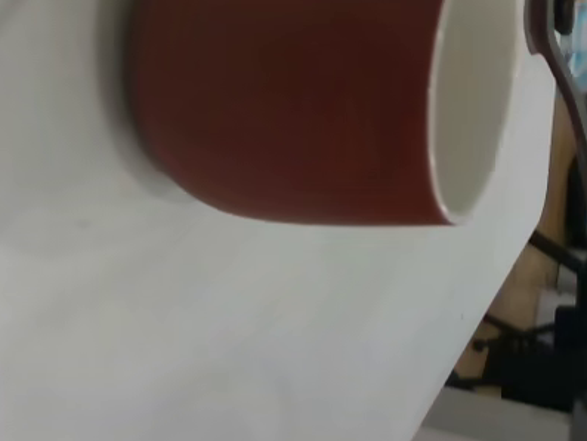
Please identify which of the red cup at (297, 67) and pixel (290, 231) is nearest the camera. red cup at (297, 67)
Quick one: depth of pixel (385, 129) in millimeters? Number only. 213
